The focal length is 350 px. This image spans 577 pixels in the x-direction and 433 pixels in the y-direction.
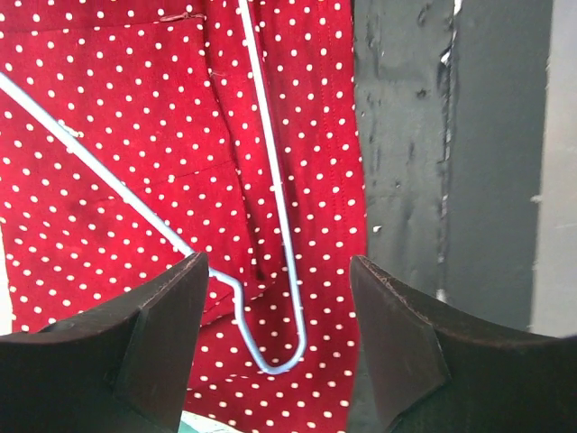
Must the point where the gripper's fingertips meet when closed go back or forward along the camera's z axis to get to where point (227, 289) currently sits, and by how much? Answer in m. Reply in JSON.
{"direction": "forward", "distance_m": 0.054}

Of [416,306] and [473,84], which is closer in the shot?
[416,306]

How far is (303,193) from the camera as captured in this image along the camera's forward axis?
216 millimetres

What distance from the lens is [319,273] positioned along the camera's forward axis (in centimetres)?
22.0

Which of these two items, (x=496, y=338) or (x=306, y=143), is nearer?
(x=496, y=338)

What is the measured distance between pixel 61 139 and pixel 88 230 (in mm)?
58

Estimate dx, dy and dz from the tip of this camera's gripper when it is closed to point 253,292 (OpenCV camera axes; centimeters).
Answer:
(-1.5, 2.5, 5.8)

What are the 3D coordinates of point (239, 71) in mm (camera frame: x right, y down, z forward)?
(-24, -86, 204)

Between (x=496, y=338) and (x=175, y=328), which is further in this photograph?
(x=175, y=328)

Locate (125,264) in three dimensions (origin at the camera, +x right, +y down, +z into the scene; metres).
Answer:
(-0.096, 0.028, 0.218)

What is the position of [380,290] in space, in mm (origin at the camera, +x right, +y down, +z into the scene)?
(29, 21, 103)

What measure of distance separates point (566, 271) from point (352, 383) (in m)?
0.147

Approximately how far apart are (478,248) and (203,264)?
0.561 ft

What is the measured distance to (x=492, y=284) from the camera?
21.7cm

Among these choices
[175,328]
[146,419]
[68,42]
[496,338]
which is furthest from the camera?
[68,42]

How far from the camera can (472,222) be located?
0.710 feet

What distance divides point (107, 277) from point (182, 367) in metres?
0.129

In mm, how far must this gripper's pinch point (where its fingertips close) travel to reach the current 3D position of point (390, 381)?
68

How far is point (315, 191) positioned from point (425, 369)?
0.151m

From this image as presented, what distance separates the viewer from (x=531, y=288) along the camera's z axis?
21.4 cm

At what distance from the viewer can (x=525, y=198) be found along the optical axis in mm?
213

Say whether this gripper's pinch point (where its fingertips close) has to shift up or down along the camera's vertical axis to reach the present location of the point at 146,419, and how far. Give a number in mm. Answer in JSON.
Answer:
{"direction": "down", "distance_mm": 30}

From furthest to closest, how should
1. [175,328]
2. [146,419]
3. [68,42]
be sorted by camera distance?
[68,42], [175,328], [146,419]

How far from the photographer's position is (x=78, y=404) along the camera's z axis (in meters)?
0.060

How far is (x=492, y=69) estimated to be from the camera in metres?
0.212

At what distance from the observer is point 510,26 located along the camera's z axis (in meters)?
0.210

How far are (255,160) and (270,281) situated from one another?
0.073 m
